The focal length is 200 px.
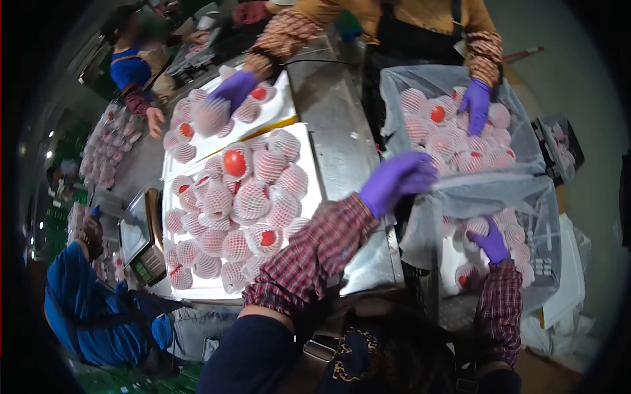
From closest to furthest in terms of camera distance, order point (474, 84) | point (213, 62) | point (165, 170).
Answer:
point (474, 84) → point (165, 170) → point (213, 62)

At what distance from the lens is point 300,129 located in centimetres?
54.5

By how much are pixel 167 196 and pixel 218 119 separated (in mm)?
465

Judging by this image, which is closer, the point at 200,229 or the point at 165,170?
the point at 200,229

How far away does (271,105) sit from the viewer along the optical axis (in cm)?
62.0

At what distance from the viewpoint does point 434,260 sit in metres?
0.34

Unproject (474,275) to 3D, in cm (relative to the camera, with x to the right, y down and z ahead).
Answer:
(45.9, 23.7, 48.1)

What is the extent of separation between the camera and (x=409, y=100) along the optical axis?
0.51 m

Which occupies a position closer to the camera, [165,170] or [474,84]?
[474,84]

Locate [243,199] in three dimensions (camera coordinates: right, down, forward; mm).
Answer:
(-191, -3, 428)

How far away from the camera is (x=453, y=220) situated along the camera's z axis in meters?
0.58

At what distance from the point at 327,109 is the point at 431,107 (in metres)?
0.34

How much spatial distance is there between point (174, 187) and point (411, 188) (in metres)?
0.69

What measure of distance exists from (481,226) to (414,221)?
18.6cm

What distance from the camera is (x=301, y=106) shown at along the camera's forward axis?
0.65m

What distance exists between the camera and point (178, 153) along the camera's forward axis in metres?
0.61

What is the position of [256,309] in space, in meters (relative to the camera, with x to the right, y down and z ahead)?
(-0.096, 0.144, 0.227)

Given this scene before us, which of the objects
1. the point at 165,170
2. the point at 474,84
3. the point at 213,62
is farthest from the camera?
the point at 213,62

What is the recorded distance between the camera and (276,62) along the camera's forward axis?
1.340 feet

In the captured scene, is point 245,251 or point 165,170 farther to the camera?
point 165,170

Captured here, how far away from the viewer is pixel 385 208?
0.941 ft

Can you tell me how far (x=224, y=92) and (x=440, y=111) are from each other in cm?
57.2

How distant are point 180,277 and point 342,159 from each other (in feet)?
2.10
